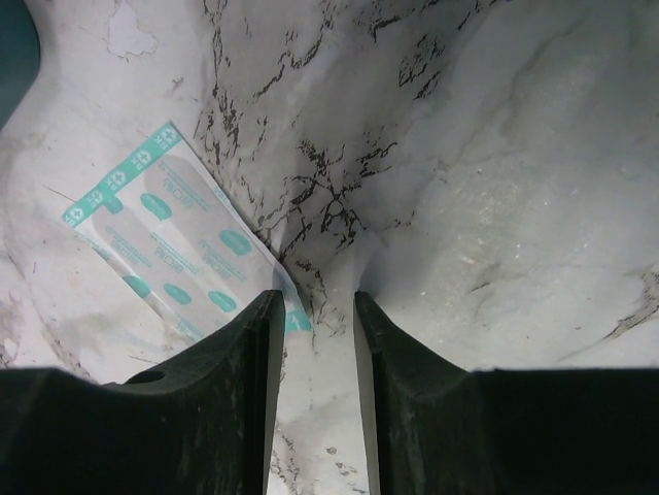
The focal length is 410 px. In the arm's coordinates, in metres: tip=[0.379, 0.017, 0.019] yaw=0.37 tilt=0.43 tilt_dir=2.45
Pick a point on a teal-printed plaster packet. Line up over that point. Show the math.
Teal-printed plaster packet: at (157, 219)
Where the gripper would land: (319, 296)
Error right in the image ≈ -0.061 m
Error up in the image ≈ 0.029 m
Image right, in the arm's axes = (cos(yaw), sin(yaw)) = (cos(0.37), sin(0.37)) = (0.932, 0.362)
Image up, in the arm's axes = (-sin(yaw), cos(yaw)) = (-0.362, 0.932)
Move = error right × image right + error up × image up = -0.061 × (0.932, 0.362) + 0.029 × (-0.362, 0.932) = (-0.067, 0.005) m
New position = tip + move = (0.379, 0.017) + (-0.067, 0.005) = (0.312, 0.022) m
Length of the move = √((-0.067)² + 0.005²) = 0.067 m
Lined up before moving (within 0.02 m)? 0.067 ≥ 0.02, so no
